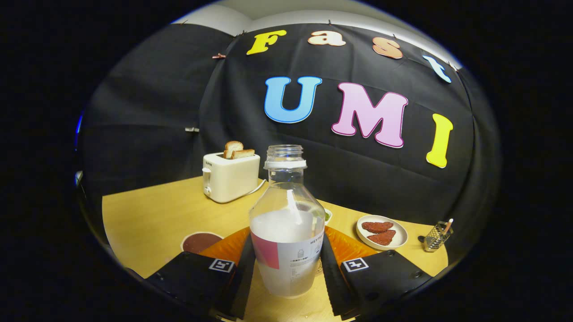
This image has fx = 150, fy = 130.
1. is the bottle at (287, 223) closer than 5.4 centimetres to the camera
no
2. is the plate at (398, 239) closer than 20 centimetres to the camera
no
3. is the toaster at (230, 176) closer than 96 centimetres to the camera
yes
4. is the coaster at (200, 242) closer than 10 centimetres to the camera
no
5. is the surface at (203, 116) closer than 60 centimetres to the camera
no
6. is the surface at (300, 143) closer than 200 centimetres to the camera
yes
7. Assess if the surface at (407, 106) is at a larger distance from the camera than the surface at (305, 220).
yes
